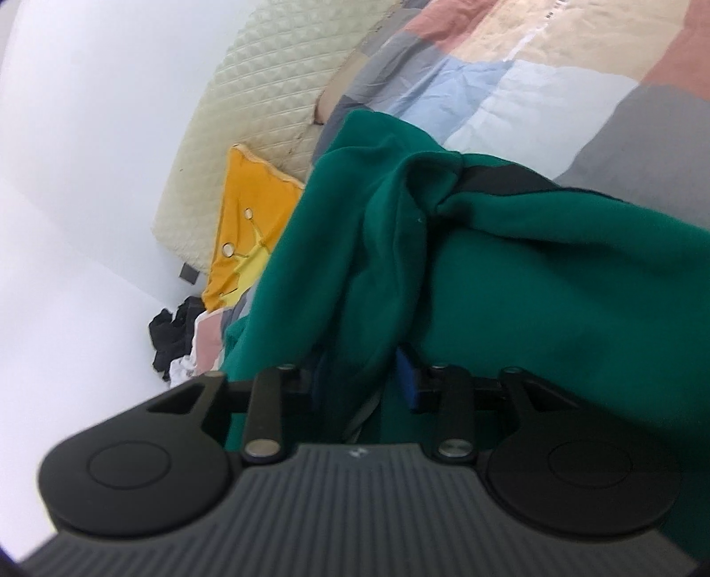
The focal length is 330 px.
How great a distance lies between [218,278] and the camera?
1072mm

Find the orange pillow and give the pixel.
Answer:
(249, 221)

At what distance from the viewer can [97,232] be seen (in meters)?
1.24

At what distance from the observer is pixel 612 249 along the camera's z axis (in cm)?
8.4

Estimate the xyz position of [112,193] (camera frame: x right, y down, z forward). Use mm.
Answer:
(-1106, -358, 1129)

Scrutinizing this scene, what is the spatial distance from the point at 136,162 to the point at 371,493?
56.80 inches

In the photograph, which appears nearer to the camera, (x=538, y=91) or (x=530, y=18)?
(x=538, y=91)

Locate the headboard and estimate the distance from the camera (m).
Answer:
[266,111], 0.877 m

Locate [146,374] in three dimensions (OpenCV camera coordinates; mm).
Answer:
(-990, 466, 1234)

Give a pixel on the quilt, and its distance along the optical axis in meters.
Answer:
[532,97], 0.220 meters

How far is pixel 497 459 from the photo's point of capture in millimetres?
51

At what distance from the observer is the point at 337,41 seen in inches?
29.52

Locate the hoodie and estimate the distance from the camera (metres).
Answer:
[554,289], 0.098 metres

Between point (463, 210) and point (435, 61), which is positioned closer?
point (463, 210)

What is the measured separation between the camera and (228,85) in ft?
2.77

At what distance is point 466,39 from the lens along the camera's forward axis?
41.6 cm

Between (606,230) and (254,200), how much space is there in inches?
36.56

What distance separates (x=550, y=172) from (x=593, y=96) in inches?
2.87

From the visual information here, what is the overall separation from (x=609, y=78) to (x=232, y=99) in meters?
1.00

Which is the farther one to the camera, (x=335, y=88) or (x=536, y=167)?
(x=335, y=88)

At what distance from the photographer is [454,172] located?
0.457ft
